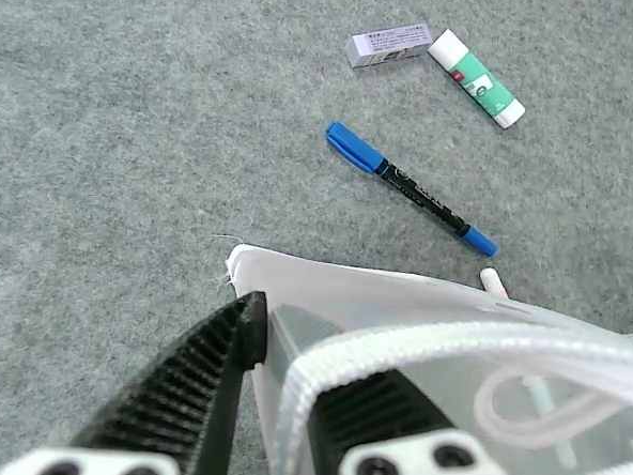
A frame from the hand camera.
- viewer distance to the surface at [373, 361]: 97 mm
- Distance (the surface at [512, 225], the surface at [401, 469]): 278 mm
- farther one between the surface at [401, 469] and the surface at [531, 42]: The surface at [531, 42]
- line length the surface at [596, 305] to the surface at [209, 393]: 323 mm
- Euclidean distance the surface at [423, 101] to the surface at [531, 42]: 98 mm
